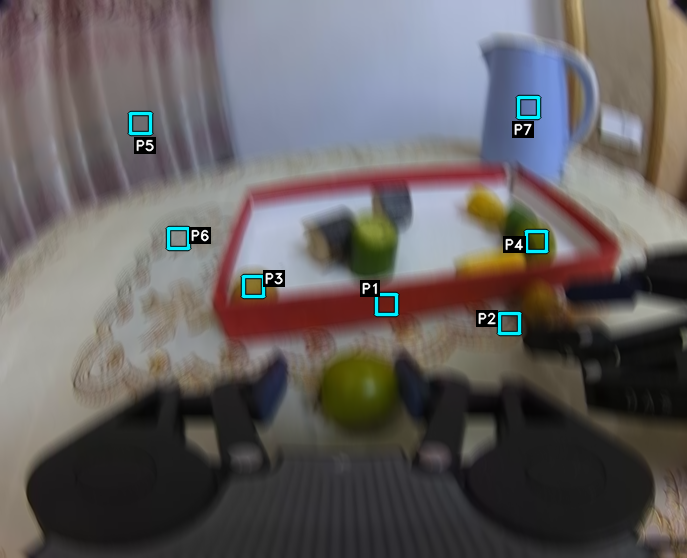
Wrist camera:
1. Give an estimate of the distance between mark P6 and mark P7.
It's about 52.3 centimetres.
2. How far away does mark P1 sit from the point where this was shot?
18.8 centimetres, roughly.
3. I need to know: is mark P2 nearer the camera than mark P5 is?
yes
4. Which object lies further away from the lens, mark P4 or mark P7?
Looks like mark P7.
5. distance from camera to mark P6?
It's roughly 32.8 centimetres from the lens.
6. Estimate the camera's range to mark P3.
Roughly 19.7 centimetres.
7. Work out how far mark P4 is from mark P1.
Around 14.1 centimetres, point to point.
